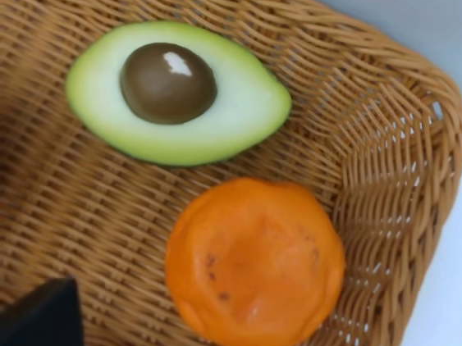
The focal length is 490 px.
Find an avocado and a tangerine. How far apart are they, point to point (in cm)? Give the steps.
Avocado: at (177, 92), depth ≈ 19.8 cm
Tangerine: at (253, 263), depth ≈ 18.7 cm
Gap across the image ≈ 7.3 cm
Depth gap = 19.8 − 18.7 = 1.1 cm
Straight-line distance = √(gap across the image² + depth gap²) = √(7.3² + 1.1²) = 7.4 cm
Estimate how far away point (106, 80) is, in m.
0.20
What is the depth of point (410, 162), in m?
0.23
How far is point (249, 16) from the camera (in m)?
0.21
